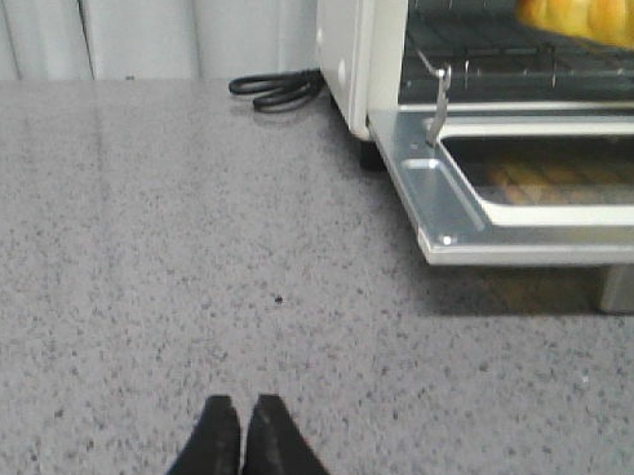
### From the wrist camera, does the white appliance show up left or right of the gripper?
Right.

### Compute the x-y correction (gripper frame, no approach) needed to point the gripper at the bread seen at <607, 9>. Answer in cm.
19.4 centimetres right and 7.7 centimetres up.

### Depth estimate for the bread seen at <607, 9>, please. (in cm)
33.7 centimetres.

